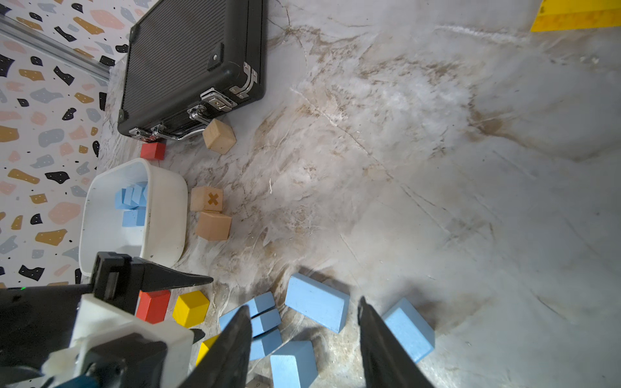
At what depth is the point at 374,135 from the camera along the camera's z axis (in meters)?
0.213

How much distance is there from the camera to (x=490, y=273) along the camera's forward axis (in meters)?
0.157

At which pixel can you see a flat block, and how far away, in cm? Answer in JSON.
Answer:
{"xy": [317, 307], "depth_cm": 20.3}

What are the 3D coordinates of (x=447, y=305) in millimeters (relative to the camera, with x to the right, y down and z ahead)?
(109, 81, 167)

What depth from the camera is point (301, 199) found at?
0.246m

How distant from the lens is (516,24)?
0.168m

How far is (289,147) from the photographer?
0.867 feet

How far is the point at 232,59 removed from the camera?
250 mm

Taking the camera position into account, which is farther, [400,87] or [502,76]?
[400,87]

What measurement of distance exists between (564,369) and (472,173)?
0.407 ft

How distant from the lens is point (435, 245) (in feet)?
0.576

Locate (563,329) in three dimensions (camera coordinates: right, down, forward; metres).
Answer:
(0.161, 0.080, 0.136)

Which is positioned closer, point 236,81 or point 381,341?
point 381,341

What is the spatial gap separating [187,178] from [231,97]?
0.525 feet

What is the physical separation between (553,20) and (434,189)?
13.1 centimetres

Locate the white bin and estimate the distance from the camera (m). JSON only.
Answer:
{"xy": [167, 201], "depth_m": 0.314}

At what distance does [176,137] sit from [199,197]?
0.149 meters

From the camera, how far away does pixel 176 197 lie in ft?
1.076

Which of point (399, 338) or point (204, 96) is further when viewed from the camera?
point (204, 96)
